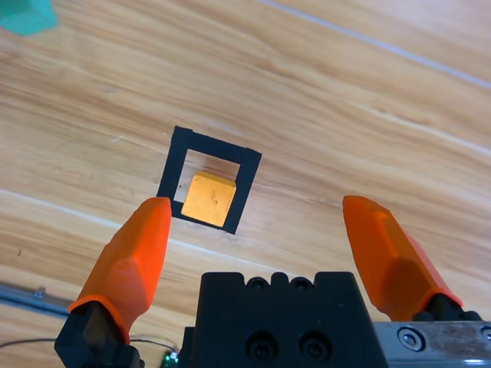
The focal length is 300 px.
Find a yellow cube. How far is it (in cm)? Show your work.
Position in the image: (209, 199)
Endpoints: (188, 191), (230, 205)
Size in pixels = sqrt((230 - 188)^2 + (205 - 191)^2) = 44 px
Physical size: about 4.0 cm
Distance = focal length * physical size / size in pixels = 300 * 4.0 / 44 = 27.3 cm
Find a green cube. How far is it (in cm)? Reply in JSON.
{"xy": [26, 15], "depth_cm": 27.8}
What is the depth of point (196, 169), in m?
0.347
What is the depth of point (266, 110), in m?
0.338
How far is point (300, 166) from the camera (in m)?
0.351
